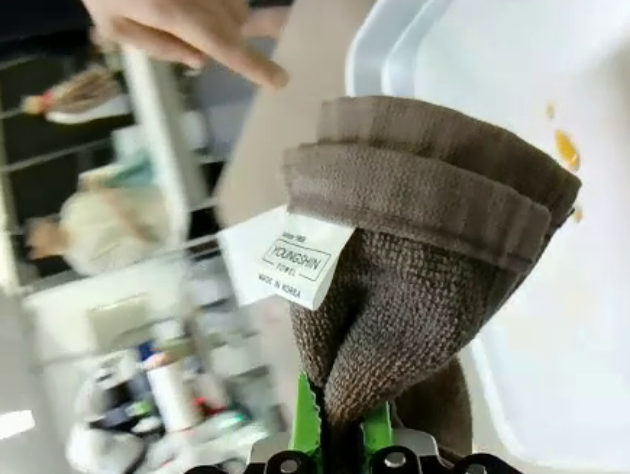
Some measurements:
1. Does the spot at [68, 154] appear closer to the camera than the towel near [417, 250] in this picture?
No
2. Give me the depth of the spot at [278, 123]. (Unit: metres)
0.664
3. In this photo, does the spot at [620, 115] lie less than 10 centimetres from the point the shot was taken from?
No
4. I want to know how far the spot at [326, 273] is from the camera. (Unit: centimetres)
11.4
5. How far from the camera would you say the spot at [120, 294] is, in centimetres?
560.8
